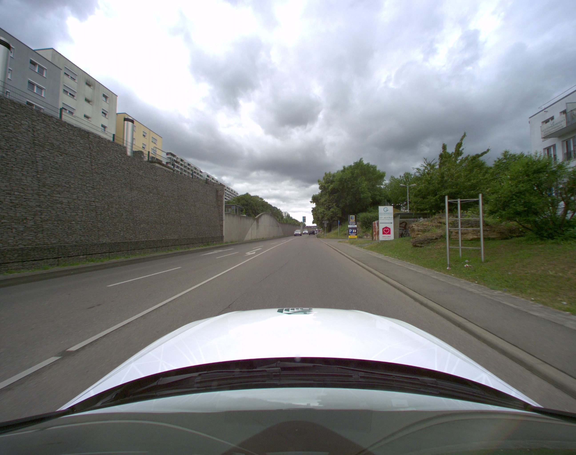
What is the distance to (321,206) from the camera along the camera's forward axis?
4285 cm

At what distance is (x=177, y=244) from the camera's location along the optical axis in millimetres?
15281

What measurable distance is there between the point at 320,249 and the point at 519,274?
36.5 feet

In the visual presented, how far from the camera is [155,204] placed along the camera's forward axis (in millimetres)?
14059

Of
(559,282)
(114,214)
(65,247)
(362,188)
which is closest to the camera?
(559,282)

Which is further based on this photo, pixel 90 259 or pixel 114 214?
pixel 114 214

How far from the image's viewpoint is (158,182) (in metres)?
14.5

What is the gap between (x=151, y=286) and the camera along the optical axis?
5.95 metres

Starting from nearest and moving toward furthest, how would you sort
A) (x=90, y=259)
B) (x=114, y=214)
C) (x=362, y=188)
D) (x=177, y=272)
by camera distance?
(x=177, y=272), (x=90, y=259), (x=114, y=214), (x=362, y=188)

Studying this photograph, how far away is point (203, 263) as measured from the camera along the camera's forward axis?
10.0 meters

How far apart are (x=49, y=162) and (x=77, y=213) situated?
218cm

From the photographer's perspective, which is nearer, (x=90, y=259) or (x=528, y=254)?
(x=528, y=254)

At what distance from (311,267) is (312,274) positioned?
1.41 meters

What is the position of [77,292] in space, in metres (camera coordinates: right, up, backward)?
(-5.47, -1.66, -5.49)

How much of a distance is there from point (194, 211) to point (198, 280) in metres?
13.0

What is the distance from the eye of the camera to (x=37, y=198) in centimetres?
820

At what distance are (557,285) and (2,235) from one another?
1552 cm

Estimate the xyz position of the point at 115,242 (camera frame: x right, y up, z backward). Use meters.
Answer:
(-8.83, -0.82, -10.80)

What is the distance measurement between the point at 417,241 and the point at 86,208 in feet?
51.9

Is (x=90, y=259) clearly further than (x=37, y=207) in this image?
Yes

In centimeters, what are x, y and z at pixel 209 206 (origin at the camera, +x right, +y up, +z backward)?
(-786, 188, -2058)

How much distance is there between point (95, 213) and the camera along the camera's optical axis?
1033cm

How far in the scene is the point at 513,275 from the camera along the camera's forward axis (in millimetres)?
5471
